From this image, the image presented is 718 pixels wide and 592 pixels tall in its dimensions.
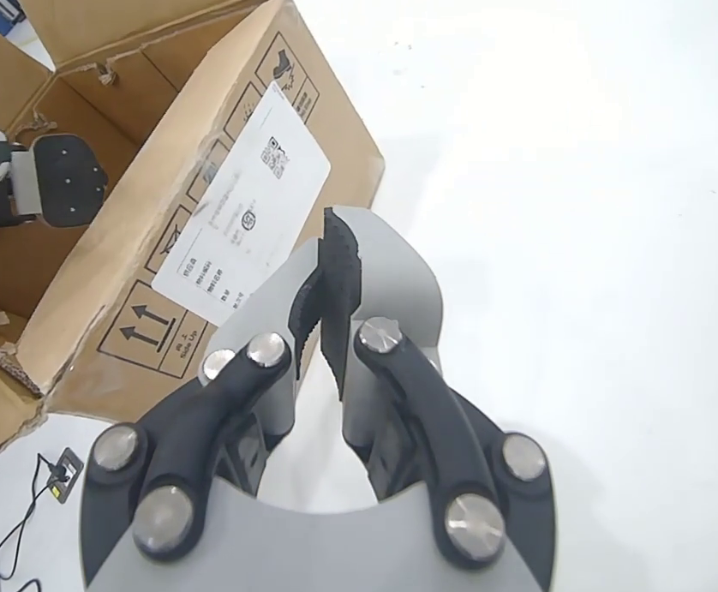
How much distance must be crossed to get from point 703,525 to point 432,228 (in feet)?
0.686

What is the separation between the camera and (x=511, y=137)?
297 millimetres

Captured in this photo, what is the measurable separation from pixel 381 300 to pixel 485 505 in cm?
4.7

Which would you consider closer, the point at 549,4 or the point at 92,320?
the point at 92,320

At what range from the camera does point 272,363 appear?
8.3 cm

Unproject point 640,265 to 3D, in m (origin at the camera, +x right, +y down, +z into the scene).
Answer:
(0.157, -0.017, 0.233)

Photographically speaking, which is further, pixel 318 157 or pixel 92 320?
pixel 318 157

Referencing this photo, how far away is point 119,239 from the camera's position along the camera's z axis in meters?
0.177

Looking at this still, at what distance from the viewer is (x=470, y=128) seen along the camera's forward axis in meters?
0.315

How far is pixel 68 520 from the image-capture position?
1.107 m

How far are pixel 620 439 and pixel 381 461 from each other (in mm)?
172

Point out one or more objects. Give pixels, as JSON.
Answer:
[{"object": "black cable", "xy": [12, 540]}]

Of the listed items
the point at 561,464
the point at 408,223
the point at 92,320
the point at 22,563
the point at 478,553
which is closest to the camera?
the point at 478,553

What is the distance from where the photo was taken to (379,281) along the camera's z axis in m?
0.098

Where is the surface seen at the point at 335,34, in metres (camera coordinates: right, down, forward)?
(-0.028, -0.307, 0.445)

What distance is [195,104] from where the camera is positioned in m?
0.198

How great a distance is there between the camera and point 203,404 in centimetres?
7.6

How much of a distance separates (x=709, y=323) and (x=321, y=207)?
22.0cm
